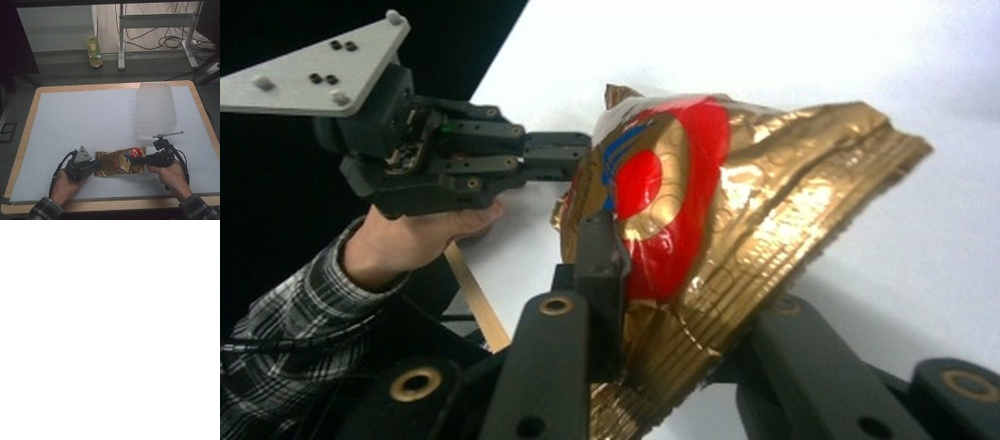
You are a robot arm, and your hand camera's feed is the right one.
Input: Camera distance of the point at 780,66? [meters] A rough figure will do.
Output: 0.17 m
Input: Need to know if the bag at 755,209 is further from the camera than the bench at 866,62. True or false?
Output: false
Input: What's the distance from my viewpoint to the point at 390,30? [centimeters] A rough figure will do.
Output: 21 cm
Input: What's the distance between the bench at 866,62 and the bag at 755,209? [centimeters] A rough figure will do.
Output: 12 cm
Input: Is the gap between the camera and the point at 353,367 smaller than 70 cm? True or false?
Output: true
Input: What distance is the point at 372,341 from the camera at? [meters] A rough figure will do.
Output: 0.40 m
